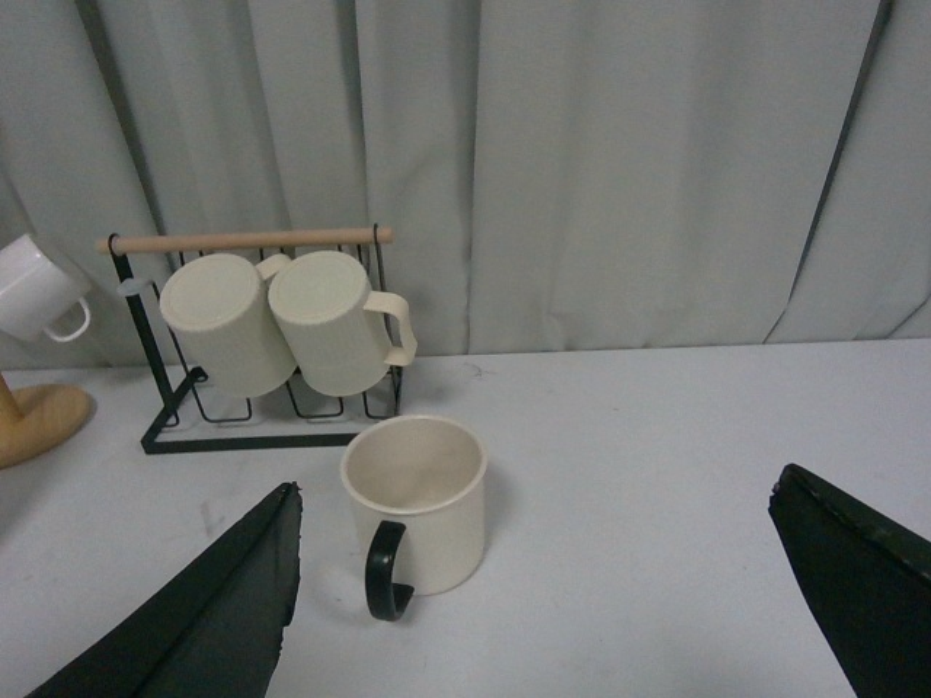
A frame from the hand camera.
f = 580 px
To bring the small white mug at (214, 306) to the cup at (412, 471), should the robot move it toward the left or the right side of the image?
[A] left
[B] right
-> B
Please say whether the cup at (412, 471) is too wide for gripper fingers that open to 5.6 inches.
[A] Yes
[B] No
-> B
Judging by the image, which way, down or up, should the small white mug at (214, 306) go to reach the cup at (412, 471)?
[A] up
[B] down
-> B
